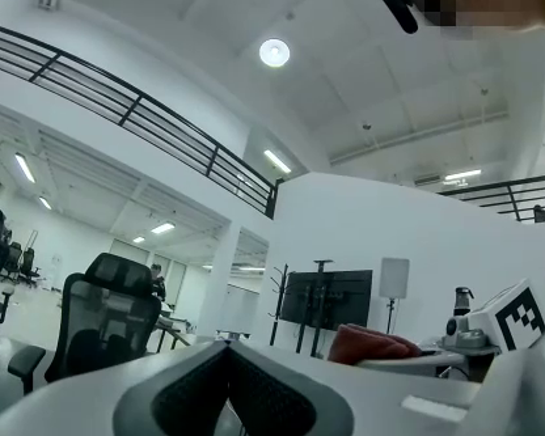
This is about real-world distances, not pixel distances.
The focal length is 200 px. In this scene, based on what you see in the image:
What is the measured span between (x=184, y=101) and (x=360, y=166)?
17.584ft

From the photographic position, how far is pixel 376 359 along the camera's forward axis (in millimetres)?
152

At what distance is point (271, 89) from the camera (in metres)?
4.65

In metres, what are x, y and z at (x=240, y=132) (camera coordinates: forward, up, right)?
(4.140, 1.852, -0.637)

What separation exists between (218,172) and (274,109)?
2506 millimetres

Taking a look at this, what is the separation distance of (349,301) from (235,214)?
2.10 metres

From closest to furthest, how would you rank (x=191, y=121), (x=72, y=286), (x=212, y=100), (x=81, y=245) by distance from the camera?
1. (x=72, y=286)
2. (x=191, y=121)
3. (x=212, y=100)
4. (x=81, y=245)

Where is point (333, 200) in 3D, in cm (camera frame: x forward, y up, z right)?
(331.5, 28.6, 100.1)

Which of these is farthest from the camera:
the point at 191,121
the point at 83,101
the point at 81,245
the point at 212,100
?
the point at 81,245

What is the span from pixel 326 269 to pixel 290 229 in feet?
3.54

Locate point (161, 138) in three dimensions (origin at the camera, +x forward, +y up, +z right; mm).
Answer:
(2582, 1246, -1582)

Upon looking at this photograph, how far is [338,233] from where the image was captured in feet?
9.69

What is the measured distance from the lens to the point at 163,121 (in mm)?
2678

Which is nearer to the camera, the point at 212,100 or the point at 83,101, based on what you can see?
the point at 83,101

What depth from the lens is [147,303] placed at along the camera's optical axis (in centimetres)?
85.2

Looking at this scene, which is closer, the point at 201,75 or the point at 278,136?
the point at 201,75

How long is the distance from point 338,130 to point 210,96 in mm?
3664

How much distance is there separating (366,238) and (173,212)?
3.45m

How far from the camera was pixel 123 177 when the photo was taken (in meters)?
2.66

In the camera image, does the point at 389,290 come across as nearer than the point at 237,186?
Yes

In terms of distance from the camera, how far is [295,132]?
5.27m

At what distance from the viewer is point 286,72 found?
13.836ft

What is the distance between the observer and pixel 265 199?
415.5 cm
